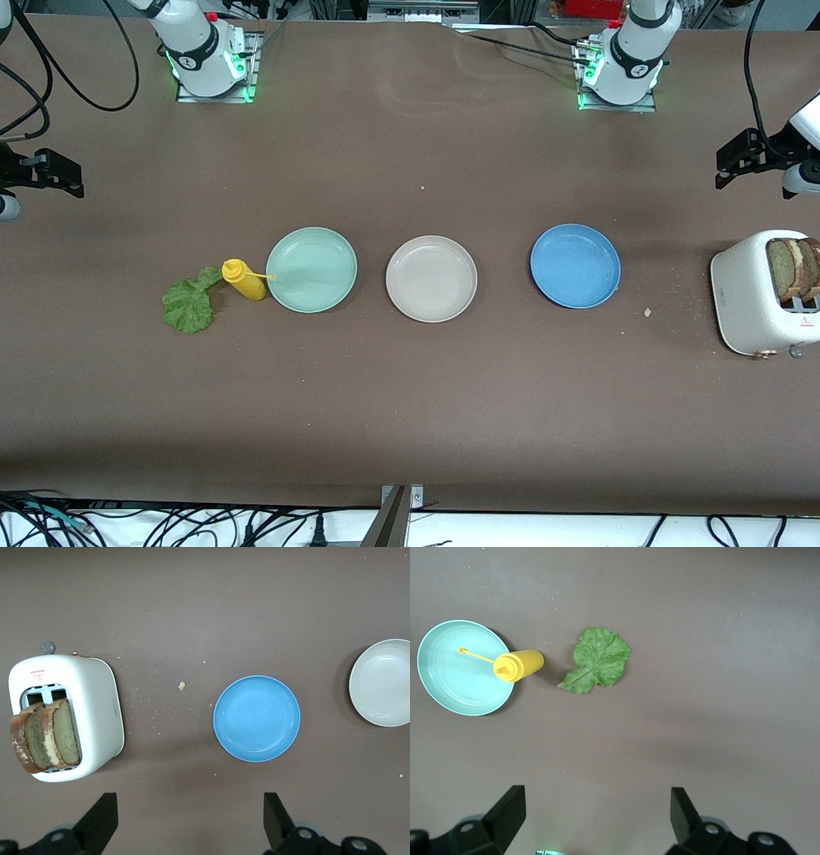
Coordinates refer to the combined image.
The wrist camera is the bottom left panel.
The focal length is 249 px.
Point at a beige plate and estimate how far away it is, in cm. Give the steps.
Position in the image: (383, 682)
Edges: (379, 642), (379, 725)
Apparent span = 725 - 642 = 83 px
Physical span ~ 18.9 cm
Distance = focal length * physical span / apparent span = 249 * 18.9 / 83 = 56.7 cm
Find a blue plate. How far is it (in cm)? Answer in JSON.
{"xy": [256, 718], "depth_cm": 57.9}
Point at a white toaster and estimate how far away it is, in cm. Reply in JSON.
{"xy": [95, 713], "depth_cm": 44.4}
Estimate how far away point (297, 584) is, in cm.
55.6
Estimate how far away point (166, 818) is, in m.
0.607
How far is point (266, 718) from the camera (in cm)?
57.9
